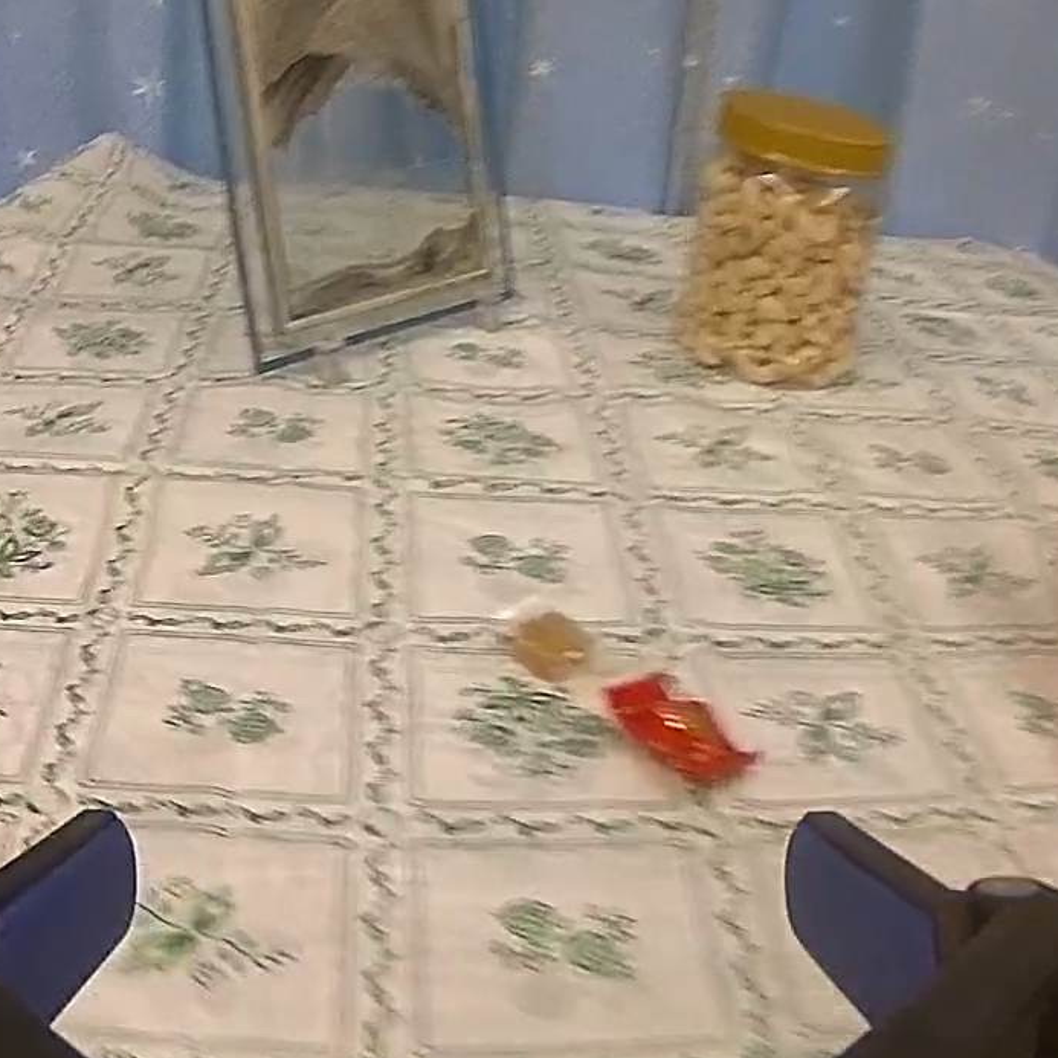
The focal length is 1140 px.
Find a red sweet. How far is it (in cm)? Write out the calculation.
Pixel: (664, 724)
Edges: (619, 682), (736, 773)
Apparent size = √((736 - 619)² + (773 - 682)²) = 148 px
Physical size ≈ 4.8 cm
Depth = focal length · physical size / apparent size = 1140 · 4.8 / 148 = 37.0 cm
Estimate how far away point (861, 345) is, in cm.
63.3
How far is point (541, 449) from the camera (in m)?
0.502
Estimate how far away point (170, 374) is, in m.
0.529
